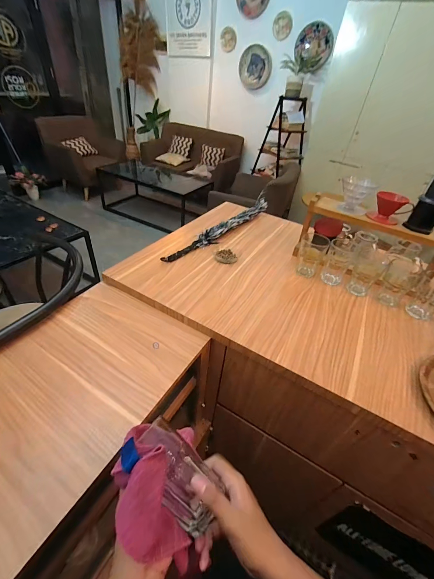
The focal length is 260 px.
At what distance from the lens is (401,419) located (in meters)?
0.520

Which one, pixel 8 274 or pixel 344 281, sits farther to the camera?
pixel 8 274

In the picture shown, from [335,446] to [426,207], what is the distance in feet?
2.336

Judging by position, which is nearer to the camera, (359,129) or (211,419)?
(211,419)

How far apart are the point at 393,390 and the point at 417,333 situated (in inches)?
9.62

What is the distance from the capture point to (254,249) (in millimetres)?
978

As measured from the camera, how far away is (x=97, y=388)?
1.800 ft

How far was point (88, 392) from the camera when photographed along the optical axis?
1.772ft

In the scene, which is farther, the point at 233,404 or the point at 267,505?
the point at 267,505

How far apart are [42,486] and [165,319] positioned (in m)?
0.400

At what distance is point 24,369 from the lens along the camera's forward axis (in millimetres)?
561

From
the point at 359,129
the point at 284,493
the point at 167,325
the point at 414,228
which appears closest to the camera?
the point at 167,325

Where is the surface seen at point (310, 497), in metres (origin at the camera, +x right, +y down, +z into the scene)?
(0.383, 0.848, 1.060)

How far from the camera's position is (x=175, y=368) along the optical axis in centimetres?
59.7

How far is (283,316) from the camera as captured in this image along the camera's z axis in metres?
0.725

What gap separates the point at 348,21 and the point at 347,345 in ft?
8.515

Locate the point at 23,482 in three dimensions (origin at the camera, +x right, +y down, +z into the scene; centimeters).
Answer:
(-31.0, 31.0, 41.6)

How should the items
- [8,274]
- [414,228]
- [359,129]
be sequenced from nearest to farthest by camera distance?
[414,228] < [8,274] < [359,129]

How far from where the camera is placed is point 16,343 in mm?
603

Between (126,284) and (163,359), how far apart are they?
275 millimetres

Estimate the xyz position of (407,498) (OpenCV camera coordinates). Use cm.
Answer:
(45.9, 50.2, 62.5)

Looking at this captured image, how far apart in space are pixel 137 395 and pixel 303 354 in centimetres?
38.9

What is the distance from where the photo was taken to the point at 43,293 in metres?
1.014
